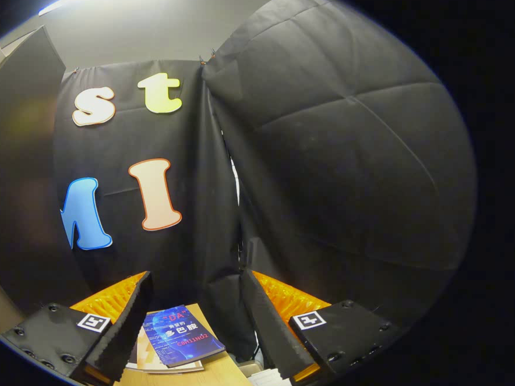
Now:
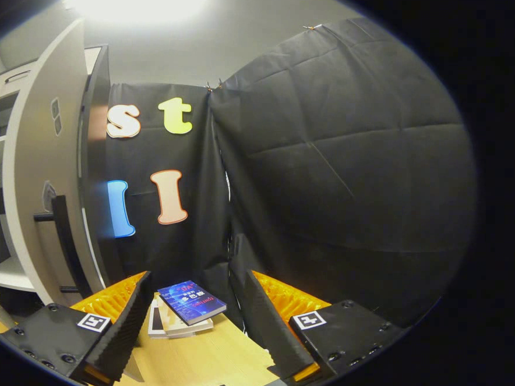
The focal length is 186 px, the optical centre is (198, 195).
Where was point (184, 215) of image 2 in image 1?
[177, 216]
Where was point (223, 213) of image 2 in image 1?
[230, 211]
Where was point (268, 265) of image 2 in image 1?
[288, 284]
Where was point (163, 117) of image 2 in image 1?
[144, 95]
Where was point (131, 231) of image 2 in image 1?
[107, 241]
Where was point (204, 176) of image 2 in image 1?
[203, 165]
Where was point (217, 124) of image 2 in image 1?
[214, 98]
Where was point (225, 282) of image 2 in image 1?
[236, 297]
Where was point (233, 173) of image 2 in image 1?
[239, 157]
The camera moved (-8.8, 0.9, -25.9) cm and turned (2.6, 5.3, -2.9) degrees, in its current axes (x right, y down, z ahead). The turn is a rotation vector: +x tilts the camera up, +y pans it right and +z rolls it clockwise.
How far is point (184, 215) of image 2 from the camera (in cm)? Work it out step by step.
In image 1: (177, 216)
Lens distortion: small
With the camera's turn undone = (177, 216) rotated by (-2.6, -5.3, 2.9) degrees = (158, 223)
Disparity in x = 158 - 184 = -26 px
Pixels from centre = 158 - 198 = -40 px
Depth = (focal length × move right - pixels from centre × move ahead) / disparity = (186 × (-8.8) - (-40) × (-25.9)) / (-26) = (-1636.8 - 1036) / (-26) = -2672.8 / (-26) = 102.8 cm
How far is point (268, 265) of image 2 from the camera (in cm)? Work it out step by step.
In image 1: (288, 284)
Lens distortion: too large to triangulate
Estimated depth ≈ 81.3 cm
